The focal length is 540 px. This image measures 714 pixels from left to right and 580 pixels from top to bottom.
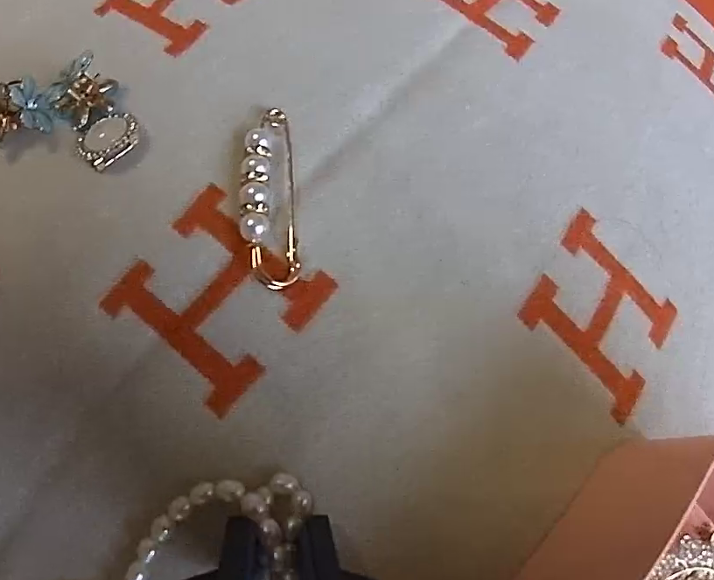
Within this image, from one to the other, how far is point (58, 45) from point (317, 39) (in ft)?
0.290

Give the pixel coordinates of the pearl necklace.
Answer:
(182,509)

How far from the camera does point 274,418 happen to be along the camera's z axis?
0.126m

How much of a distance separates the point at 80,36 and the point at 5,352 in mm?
112

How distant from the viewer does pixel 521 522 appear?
0.126 metres

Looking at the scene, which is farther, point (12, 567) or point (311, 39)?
point (311, 39)

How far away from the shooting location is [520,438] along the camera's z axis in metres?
0.132

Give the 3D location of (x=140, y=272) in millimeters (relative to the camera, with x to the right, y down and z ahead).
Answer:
(-56, -6, 132)

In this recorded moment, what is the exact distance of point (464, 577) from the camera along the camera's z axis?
0.120 meters

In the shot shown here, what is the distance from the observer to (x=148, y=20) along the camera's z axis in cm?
15.7

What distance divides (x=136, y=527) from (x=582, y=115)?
18.4 centimetres

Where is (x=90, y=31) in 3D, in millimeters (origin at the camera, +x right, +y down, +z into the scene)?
(-86, -95, 154)

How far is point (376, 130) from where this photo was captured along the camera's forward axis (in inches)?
5.98

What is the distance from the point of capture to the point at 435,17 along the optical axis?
169 millimetres

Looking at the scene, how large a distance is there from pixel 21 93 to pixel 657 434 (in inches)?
8.39

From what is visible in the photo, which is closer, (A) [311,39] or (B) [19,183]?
(B) [19,183]

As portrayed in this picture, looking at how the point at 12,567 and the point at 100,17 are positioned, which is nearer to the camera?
the point at 12,567

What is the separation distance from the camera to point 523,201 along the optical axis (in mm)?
152
